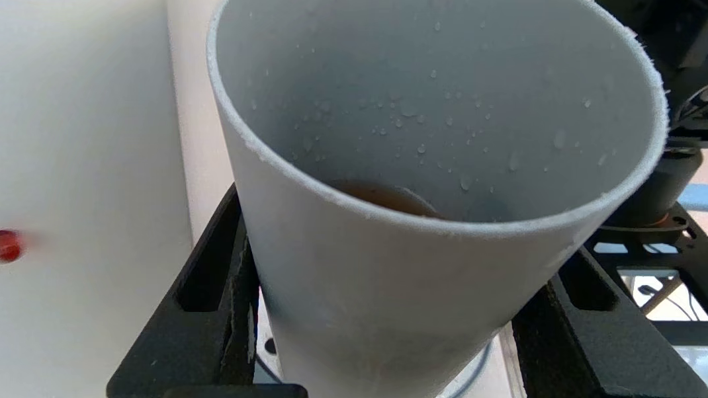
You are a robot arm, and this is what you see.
[request] Is point x=609, y=233 less than 19cm from the camera?
[reply] no
[request] distance camera point x=59, y=221
Round it.
[reply] Close to 9cm.
[request] What's the depth of point x=570, y=130 in this frame? Round it.
[reply] It's roughly 9cm from the lens.
[request] How far back from the lens is point x=420, y=164? Round it.
[reply] 14cm from the camera.
